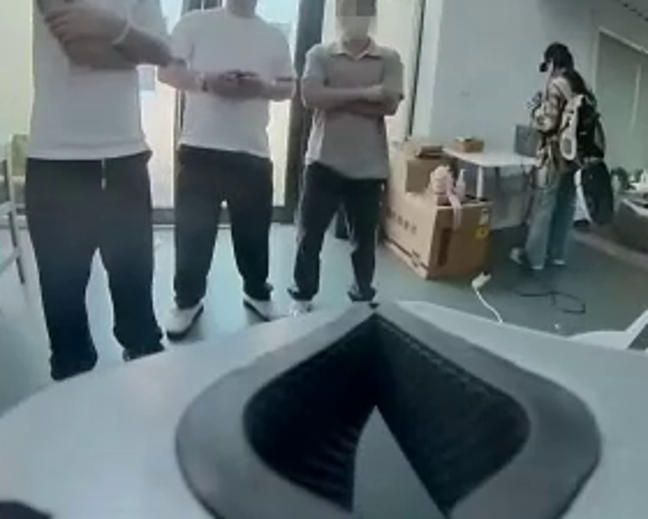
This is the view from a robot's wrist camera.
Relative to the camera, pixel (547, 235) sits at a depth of 2.2 metres.
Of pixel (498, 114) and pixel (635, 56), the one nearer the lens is pixel (498, 114).
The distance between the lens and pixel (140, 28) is 0.8 metres.
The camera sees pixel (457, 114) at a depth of 2.6 metres.
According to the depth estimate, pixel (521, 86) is 2.6 metres from the camera.
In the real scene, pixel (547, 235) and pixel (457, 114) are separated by 1.2 metres, point to point.
